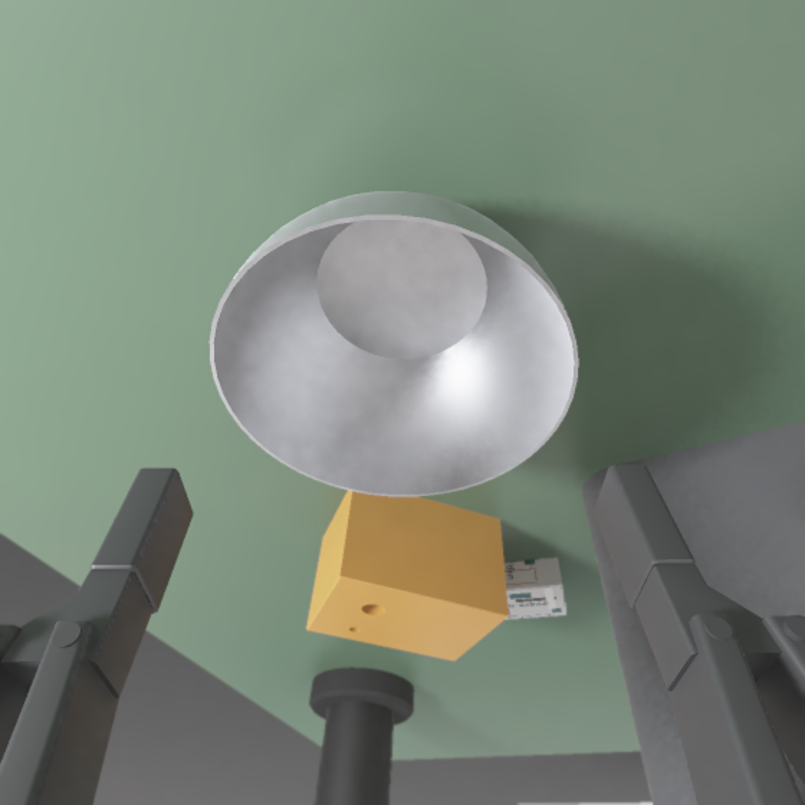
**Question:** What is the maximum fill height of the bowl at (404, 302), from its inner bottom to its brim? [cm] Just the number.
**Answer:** 5.1

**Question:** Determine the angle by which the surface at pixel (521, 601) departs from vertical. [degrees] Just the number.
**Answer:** 90

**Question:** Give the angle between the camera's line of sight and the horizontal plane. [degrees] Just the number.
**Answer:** 46

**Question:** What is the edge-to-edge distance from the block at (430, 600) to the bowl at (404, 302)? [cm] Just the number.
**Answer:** 6.1

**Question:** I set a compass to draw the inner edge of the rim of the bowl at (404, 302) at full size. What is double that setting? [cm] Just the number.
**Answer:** 10.3

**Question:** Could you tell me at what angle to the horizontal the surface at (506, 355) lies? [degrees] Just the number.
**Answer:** 60

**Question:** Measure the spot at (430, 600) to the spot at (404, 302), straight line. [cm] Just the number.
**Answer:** 13.5

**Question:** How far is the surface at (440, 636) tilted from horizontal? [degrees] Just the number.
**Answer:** 0

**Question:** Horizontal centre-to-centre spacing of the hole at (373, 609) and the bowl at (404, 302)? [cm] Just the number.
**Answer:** 14.1

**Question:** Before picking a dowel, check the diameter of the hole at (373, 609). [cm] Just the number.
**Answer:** 1.1

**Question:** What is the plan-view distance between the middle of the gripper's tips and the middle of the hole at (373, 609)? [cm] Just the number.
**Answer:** 13.5

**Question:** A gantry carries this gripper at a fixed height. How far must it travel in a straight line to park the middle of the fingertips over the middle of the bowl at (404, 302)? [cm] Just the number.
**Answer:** 0.7

